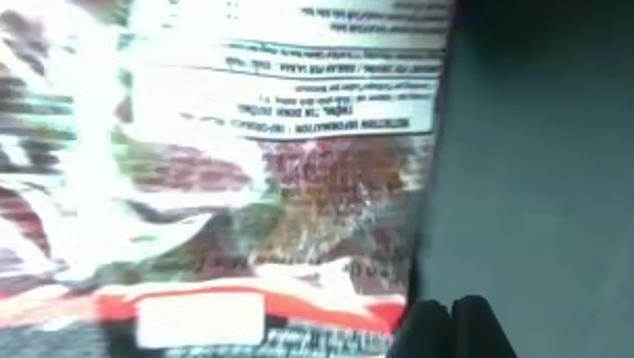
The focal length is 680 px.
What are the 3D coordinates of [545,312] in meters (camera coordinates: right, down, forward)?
(0.052, 0.031, 0.151)

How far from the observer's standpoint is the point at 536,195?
139mm

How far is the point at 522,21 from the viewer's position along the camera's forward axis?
12.3 centimetres

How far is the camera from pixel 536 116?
0.131 m

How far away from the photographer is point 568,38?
12.4 centimetres

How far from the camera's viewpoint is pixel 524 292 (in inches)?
5.88

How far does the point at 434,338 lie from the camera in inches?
3.15

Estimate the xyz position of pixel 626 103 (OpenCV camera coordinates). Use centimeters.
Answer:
(6.2, -1.5, 12.8)

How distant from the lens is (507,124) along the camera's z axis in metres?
0.133

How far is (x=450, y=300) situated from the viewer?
0.151m

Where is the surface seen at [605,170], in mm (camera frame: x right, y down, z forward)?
(60, -1, 135)

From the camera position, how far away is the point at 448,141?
135 millimetres
